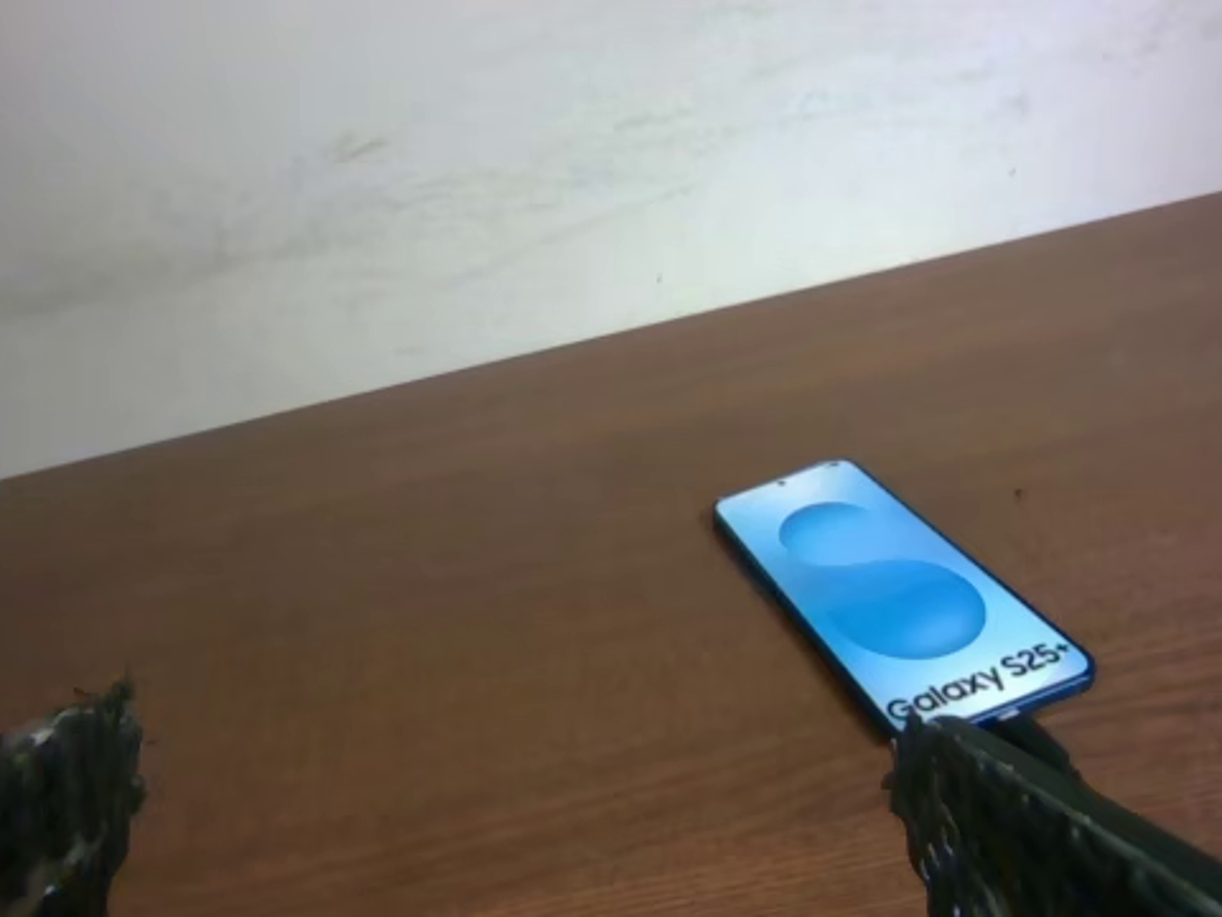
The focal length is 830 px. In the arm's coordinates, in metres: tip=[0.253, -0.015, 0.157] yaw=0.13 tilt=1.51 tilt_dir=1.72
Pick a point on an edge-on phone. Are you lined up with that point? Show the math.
Edge-on phone: at (935, 640)
Going straight down, the gripper lands: below the picture
Gap right in the picture ≈ 0.114 m
Gap up in the picture ≈ 0.166 m
Picture right, in the arm's axes = (cos(yaw), sin(yaw)) = (cos(0.13), sin(0.13)) = (0.992, 0.130)
Picture up, in the arm's axes = (-sin(yaw), cos(yaw)) = (-0.130, 0.992)
Move = gap right × picture right + gap up × picture up = 0.114 × (0.992, 0.130) + 0.166 × (-0.130, 0.992) = (0.092, 0.179) m
New position = tip + move = (0.253, -0.015) + (0.092, 0.179) = (0.345, 0.164) m
Distance to move = √(0.092² + 0.179²) = 0.201 m
Lined up (within 0.02 m)? 0.201 ≥ 0.02, so no
